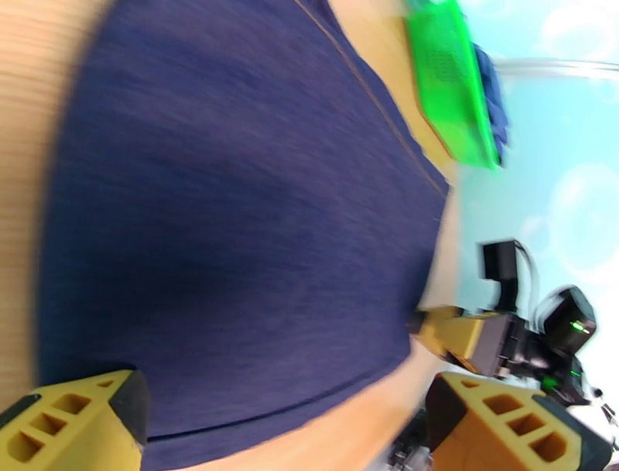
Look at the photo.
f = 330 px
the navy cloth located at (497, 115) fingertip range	0.444m.
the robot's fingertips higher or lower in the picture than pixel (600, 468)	Higher.
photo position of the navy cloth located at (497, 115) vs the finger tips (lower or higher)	Higher.
